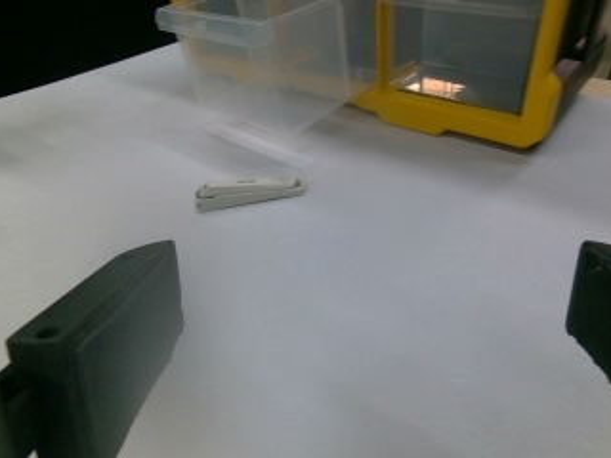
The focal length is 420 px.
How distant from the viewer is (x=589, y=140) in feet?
0.957

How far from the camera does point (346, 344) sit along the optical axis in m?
0.185

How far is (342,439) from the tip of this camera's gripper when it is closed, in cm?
8.2

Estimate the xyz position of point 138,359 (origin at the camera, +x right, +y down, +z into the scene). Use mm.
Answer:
(-29, 23, 75)

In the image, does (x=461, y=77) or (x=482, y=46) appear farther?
(x=461, y=77)

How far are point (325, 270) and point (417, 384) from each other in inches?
3.09

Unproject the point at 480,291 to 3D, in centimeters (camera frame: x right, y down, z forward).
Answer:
(8.6, 3.1, 19.9)

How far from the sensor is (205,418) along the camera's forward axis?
0.167m

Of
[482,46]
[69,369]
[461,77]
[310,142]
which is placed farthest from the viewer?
[310,142]

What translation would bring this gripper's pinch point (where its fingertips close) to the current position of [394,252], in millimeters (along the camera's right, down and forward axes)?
(32, 5, 115)

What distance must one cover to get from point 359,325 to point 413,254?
0.056 meters

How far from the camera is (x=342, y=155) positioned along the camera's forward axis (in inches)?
12.40

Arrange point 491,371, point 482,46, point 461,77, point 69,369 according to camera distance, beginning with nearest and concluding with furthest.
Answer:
point 69,369
point 491,371
point 482,46
point 461,77

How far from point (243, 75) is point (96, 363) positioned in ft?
0.858

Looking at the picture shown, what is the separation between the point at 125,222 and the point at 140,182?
4.8 centimetres

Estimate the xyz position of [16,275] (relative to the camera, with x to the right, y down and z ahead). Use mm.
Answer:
(-166, 27, 249)

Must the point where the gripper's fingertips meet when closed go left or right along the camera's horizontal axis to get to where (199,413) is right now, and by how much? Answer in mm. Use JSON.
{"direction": "left", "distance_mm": 59}

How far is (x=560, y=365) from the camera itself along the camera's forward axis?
163mm

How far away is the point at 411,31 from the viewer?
0.304 m

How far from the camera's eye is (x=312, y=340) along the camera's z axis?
0.189m

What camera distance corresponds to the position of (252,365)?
183 millimetres

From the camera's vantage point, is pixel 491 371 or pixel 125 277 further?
pixel 491 371

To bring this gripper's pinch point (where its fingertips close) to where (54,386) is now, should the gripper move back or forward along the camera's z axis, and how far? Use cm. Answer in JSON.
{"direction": "back", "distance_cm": 5.2}

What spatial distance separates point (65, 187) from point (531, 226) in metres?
0.324

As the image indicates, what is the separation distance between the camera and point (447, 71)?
0.303 m

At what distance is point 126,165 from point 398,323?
0.837ft

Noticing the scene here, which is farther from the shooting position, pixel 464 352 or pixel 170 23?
pixel 170 23
